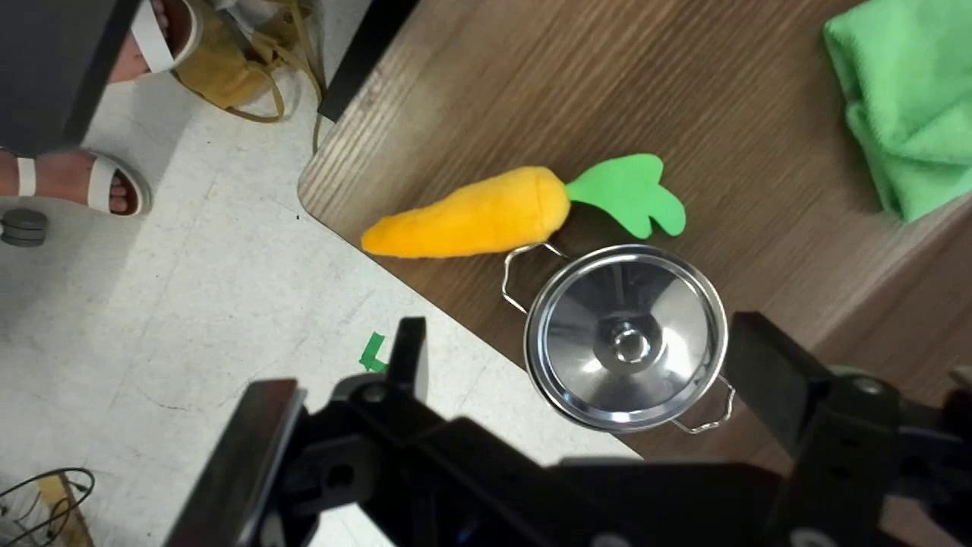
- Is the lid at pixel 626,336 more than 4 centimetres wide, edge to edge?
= yes
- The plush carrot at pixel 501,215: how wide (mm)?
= 34
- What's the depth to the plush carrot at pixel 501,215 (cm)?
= 27.0
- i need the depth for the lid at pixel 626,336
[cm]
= 28.4
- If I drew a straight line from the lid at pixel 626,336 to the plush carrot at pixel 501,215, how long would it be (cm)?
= 8.9
